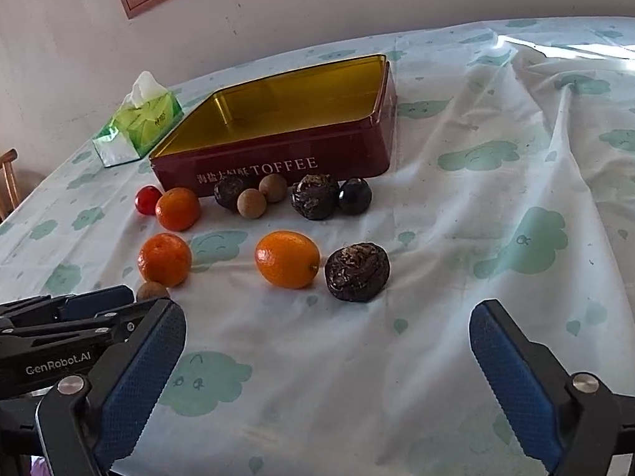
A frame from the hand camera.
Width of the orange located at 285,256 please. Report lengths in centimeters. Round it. 4 centimeters
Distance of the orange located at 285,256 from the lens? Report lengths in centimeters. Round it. 22 centimeters
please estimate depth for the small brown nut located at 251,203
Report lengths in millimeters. 301 millimeters
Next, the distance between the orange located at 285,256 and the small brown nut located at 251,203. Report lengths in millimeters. 92 millimeters
